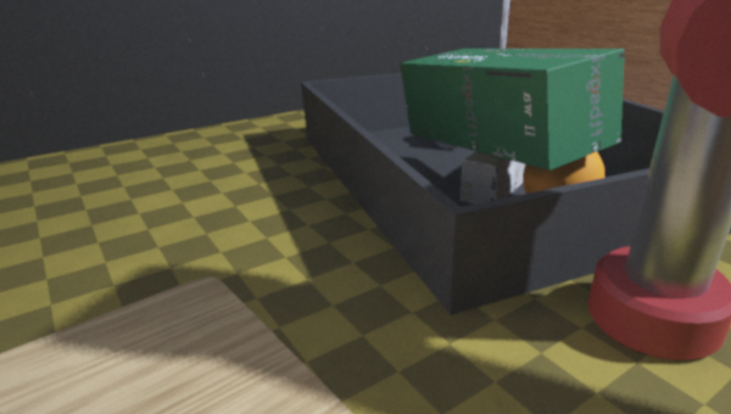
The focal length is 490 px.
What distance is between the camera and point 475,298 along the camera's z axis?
32.0cm

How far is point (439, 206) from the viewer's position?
1.002 feet

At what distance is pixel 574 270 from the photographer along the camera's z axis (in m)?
0.344

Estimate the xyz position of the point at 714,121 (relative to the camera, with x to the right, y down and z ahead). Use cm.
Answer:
(16.7, -4.1, 22.4)

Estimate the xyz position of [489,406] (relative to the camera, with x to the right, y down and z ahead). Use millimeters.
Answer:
(65, 106, 249)

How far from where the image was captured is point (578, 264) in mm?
342

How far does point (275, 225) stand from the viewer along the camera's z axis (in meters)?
0.446

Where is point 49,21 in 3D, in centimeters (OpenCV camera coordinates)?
(-35.4, -20.8, 60.2)

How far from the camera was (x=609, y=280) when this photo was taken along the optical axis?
285mm

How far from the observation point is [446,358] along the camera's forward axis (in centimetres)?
28.3

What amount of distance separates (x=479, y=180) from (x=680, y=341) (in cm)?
22.6

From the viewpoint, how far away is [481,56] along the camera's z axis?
432 millimetres

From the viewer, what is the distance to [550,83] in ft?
1.062
